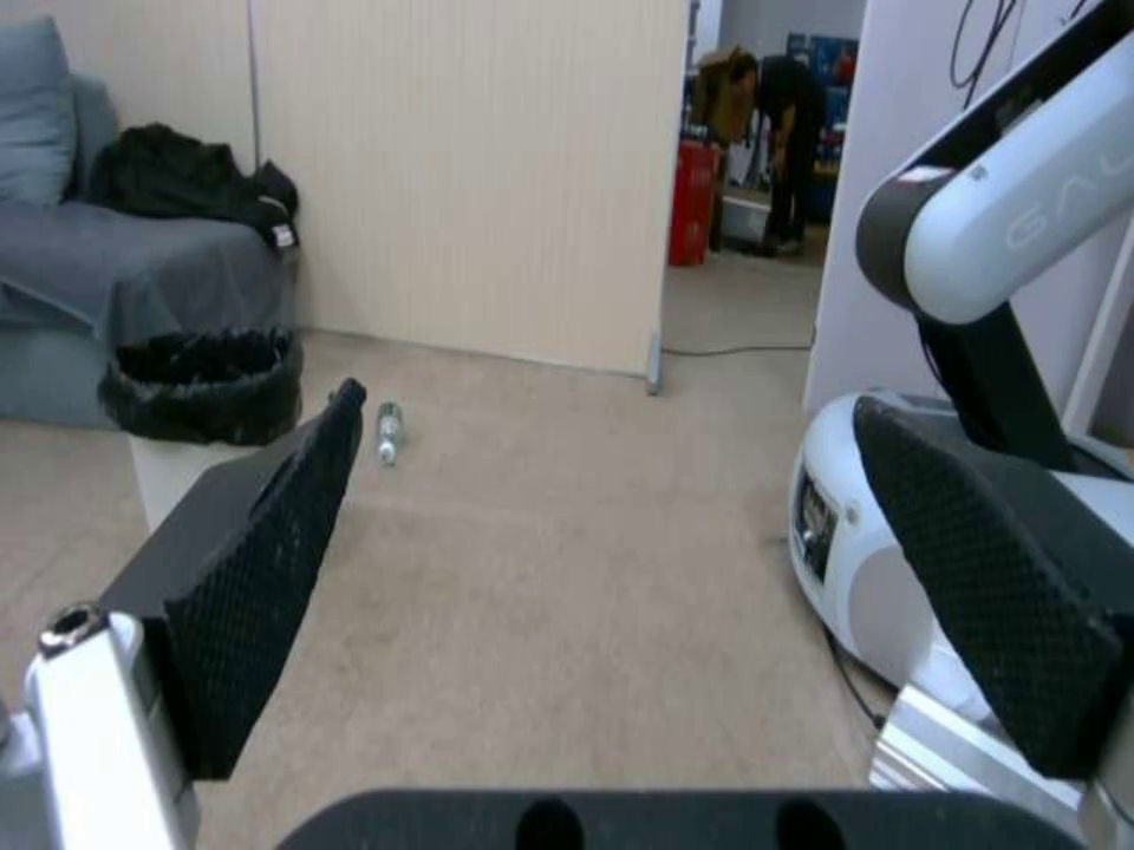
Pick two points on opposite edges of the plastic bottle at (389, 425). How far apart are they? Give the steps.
Actual span ≈ 12.9 cm
Edges: (389, 401), (389, 465)
Span in the image = 465 - 401 = 64 px
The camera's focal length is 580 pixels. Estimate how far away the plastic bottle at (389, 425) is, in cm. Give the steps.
Depth = focal length * actual span / span in the image = 580 * 12.9 / 64 = 116.9 cm
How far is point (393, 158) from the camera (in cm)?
173.5
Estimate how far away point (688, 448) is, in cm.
140.5
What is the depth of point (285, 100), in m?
1.73
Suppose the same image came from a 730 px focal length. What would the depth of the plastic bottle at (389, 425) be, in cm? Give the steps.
Depth = focal length * actual span / span in the image = 730 * 12.9 / 64 = 147.1 cm
